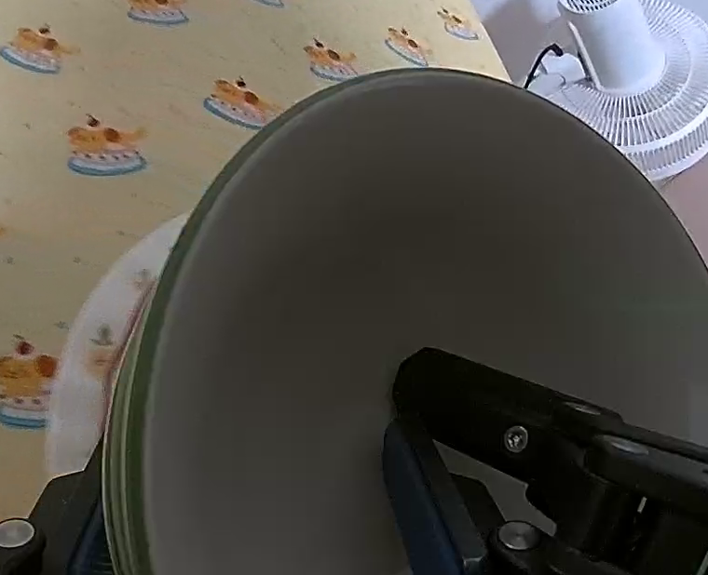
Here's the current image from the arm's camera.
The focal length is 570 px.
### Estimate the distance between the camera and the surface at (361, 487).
approx. 12.3cm

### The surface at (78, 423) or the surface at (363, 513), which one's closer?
the surface at (363, 513)

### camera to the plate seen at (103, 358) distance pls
approx. 16.5cm

